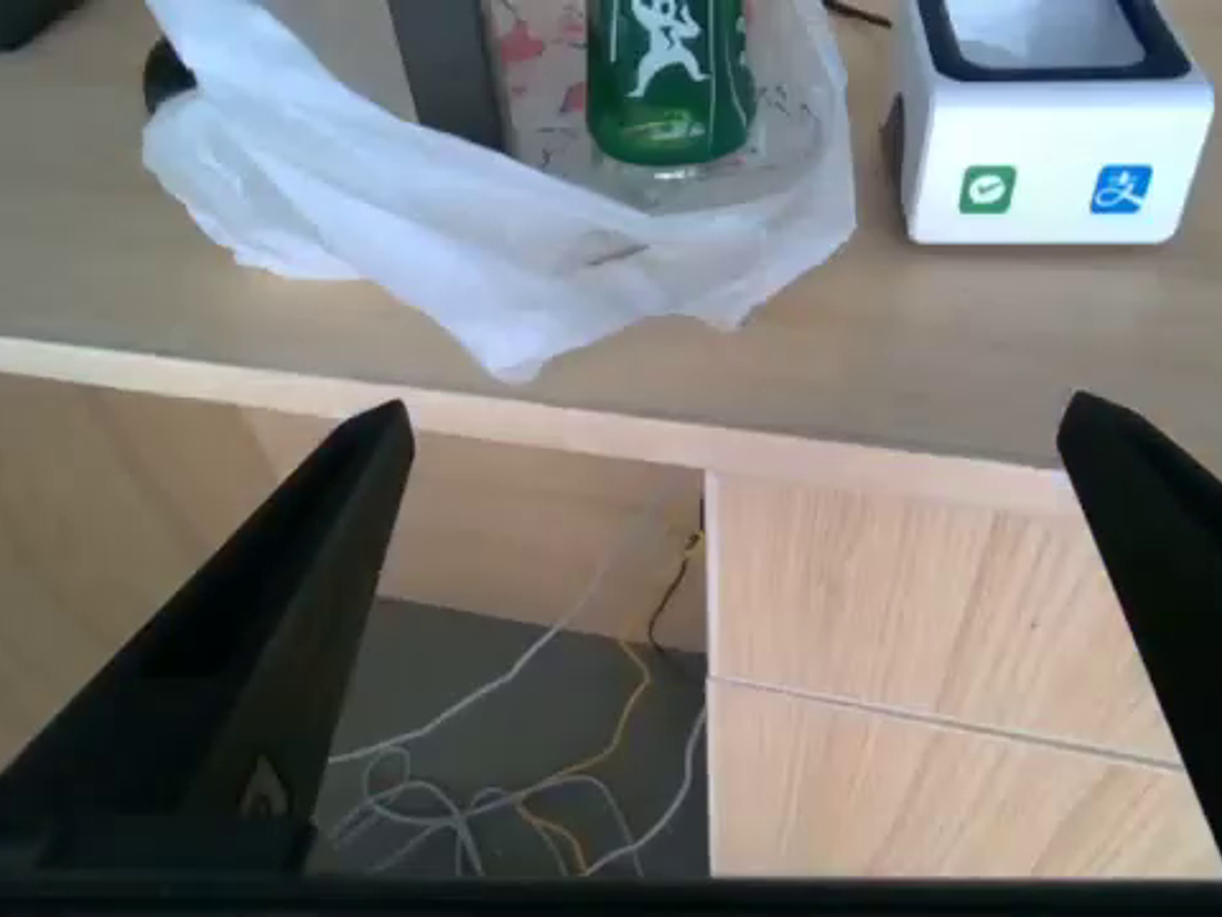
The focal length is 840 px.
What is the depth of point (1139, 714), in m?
0.32
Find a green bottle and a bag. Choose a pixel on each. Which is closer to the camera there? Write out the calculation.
Green bottle: at (670, 75), depth ≈ 31.5 cm
Bag: at (342, 194), depth ≈ 22.4 cm
Depths: 22.4 < 31.5
Answer: bag
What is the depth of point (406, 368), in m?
0.29
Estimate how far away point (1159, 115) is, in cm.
28.5
